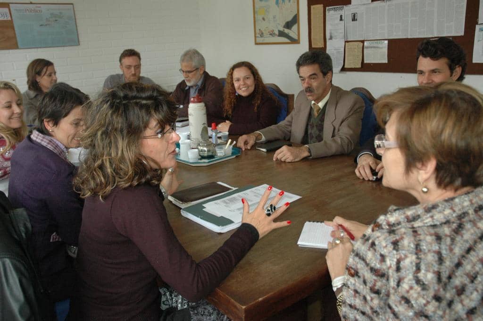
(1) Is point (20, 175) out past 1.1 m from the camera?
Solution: Yes
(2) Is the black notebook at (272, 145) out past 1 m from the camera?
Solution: Yes
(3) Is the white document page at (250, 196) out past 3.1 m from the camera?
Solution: No
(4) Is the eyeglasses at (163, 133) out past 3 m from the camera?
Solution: No
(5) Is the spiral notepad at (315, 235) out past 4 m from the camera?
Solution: No
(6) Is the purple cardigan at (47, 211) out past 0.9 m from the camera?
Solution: Yes
